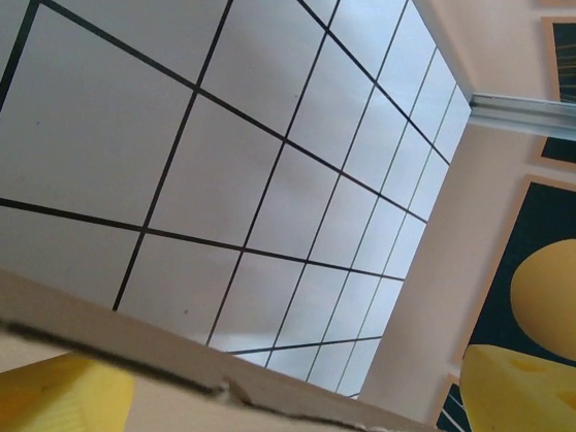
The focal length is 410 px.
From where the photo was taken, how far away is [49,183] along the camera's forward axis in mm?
218

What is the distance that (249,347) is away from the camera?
1.315 ft

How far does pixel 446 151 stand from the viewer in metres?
0.626

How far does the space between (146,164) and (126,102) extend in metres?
0.040

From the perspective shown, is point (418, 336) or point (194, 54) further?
point (418, 336)

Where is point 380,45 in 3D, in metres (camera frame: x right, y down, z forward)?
(0.093, -0.172, 0.409)

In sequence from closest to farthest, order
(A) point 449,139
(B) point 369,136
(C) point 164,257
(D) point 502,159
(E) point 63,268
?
(E) point 63,268, (C) point 164,257, (B) point 369,136, (A) point 449,139, (D) point 502,159

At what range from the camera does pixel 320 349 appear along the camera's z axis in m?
0.517

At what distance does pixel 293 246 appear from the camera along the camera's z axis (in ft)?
1.327

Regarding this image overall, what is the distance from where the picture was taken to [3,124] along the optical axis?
19.5 cm

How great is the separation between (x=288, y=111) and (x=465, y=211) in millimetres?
474

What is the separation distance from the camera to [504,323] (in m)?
0.632

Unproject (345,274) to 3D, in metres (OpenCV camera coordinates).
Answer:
(0.070, 0.072, 0.503)

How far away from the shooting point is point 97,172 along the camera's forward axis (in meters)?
0.237

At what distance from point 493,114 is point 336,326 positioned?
0.451 meters

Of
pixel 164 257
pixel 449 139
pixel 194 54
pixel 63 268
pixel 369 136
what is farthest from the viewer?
pixel 449 139

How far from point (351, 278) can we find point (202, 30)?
35.6 centimetres

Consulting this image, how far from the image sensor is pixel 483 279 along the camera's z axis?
0.660 metres

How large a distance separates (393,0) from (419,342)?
1.745 ft

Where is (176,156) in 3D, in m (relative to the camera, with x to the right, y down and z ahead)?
(-0.075, -0.040, 0.273)

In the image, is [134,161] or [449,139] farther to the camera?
[449,139]

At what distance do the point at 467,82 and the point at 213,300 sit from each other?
51.1cm

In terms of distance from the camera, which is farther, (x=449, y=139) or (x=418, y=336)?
(x=418, y=336)
